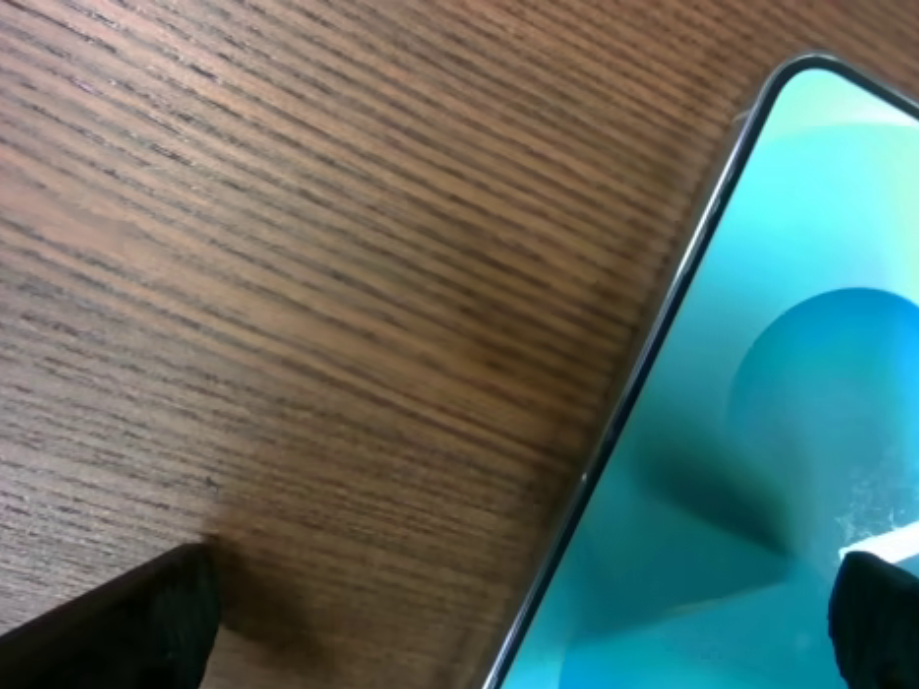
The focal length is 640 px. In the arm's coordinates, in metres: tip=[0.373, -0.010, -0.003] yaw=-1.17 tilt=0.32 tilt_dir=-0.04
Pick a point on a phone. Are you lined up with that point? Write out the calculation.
Phone: pixel (902, 276)
Where the gripper would land: (519, 549)
Error right in the picture ~ 0.058 m
Error up in the picture ~ 0.045 m
Picture right, in the arm's axes = (cos(yaw), sin(yaw)) = (cos(-1.17), sin(-1.17)) = (0.390, -0.921)
Picture up, in the arm's axes = (-sin(yaw), cos(yaw)) = (0.921, 0.390)
Move = error right * picture right + error up * picture up = 0.058 * (0.390, -0.921) + 0.045 * (0.921, 0.390) = (0.064, -0.036) m
Target = tip + move = (0.373, -0.010) + (0.064, -0.036) = (0.437, -0.046) m
Distance to move = sqrt(0.064**2 + (-0.036)**2) = 0.073 m
Lined up (within 0.02 m)? 0.073 >= 0.02, so no
